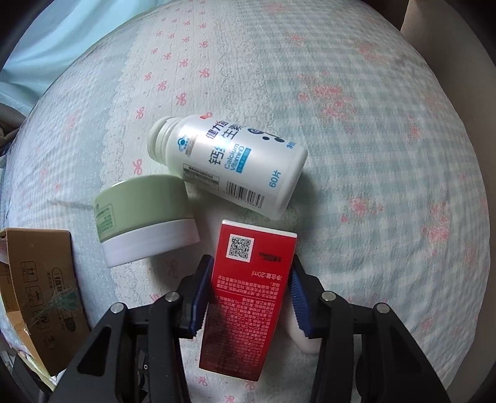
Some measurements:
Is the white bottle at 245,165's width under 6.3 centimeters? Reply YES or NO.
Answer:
YES
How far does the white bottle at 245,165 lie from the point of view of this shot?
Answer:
about 9.3 centimeters
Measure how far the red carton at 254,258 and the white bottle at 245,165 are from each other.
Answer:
about 4.6 centimeters
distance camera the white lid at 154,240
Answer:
about 8.6 centimeters
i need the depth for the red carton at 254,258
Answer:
about 9.4 centimeters
